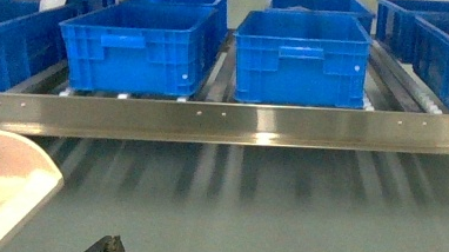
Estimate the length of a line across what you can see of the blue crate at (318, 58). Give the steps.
Actual span ~ 29.6 cm
Opposite edges: (236, 54), (365, 61)
Span in pixels = sqrt((365 - 236)**2 + (61 - 54)**2) = 129 px
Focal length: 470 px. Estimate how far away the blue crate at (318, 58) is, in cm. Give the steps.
Depth = focal length * actual span / span in pixels = 470 * 29.6 / 129 = 107.8 cm
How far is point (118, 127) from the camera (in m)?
1.11
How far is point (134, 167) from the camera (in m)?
1.49
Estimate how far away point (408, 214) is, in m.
1.32
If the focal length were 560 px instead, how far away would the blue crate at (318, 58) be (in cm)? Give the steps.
Depth = focal length * actual span / span in pixels = 560 * 29.6 / 129 = 128.5 cm
